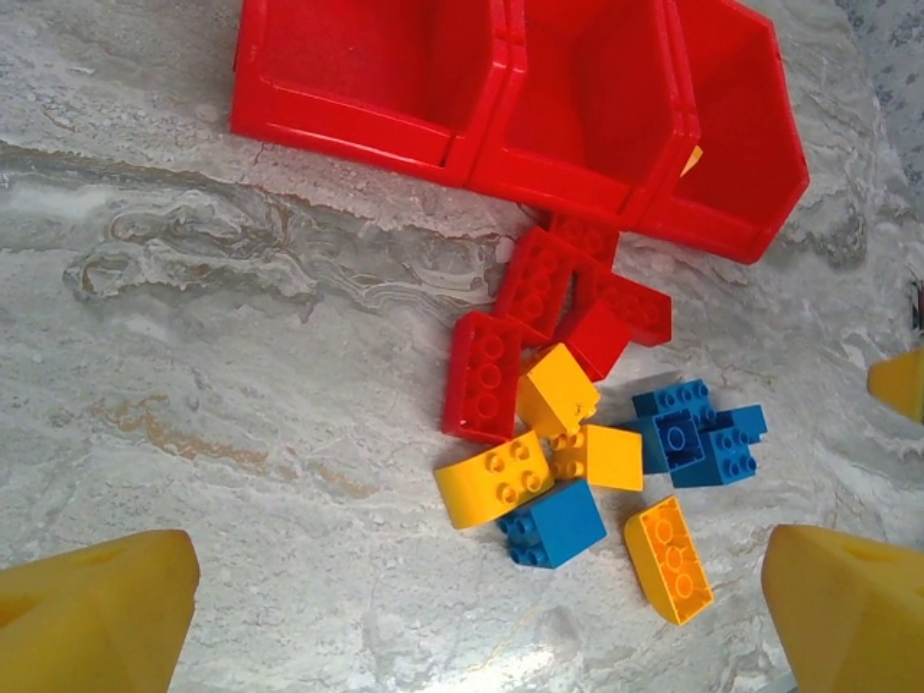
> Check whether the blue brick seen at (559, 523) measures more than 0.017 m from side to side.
yes
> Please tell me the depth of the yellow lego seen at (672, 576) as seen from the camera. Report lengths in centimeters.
approximately 32 cm
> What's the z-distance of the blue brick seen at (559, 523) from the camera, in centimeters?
approximately 28 cm
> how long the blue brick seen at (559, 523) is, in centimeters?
approximately 5 cm
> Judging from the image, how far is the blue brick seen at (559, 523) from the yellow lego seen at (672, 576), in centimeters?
approximately 9 cm
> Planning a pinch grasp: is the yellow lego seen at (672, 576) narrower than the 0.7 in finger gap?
no
